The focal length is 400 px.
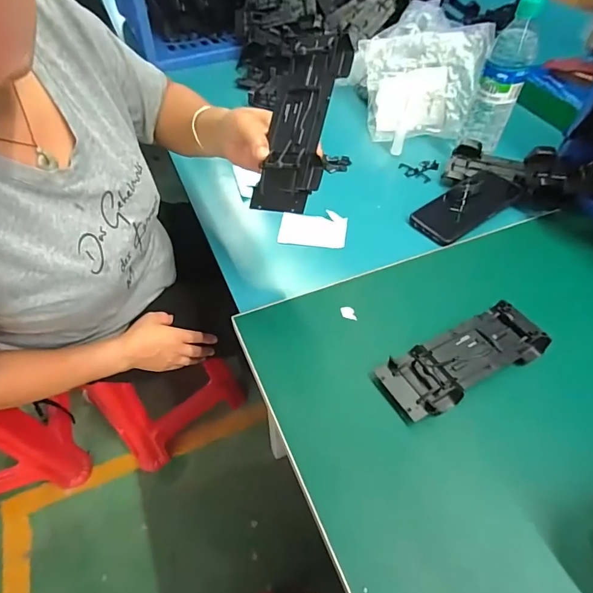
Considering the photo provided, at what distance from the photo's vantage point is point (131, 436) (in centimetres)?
100.7

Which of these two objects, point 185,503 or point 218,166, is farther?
point 185,503

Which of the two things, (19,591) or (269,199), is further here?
(19,591)

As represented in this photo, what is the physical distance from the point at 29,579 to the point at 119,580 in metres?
0.24

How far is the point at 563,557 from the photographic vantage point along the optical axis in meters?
0.34

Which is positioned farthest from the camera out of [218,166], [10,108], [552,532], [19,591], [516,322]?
[19,591]

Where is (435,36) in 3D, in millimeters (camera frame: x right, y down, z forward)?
(260, -486, 848)

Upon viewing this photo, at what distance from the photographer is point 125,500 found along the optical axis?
1.04 meters

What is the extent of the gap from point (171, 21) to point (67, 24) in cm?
78.4

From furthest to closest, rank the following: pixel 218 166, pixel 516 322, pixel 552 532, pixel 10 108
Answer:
pixel 218 166 > pixel 516 322 > pixel 10 108 > pixel 552 532

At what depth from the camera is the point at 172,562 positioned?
96.5 centimetres

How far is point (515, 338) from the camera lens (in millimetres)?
473

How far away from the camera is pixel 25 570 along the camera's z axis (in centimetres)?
92.9

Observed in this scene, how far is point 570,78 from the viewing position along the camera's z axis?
0.87m

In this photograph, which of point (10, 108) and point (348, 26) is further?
point (348, 26)

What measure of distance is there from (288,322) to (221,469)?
2.485ft

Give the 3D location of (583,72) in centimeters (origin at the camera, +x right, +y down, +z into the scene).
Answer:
(55.1, -42.3, 87.2)

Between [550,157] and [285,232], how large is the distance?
416mm

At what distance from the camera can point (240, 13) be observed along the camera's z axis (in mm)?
1071

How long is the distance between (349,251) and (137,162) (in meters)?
0.32

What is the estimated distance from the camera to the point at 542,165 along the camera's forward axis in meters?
0.67

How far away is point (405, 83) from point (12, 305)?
0.80m

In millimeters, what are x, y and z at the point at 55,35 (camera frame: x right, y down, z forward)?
(-270, -285, 463)
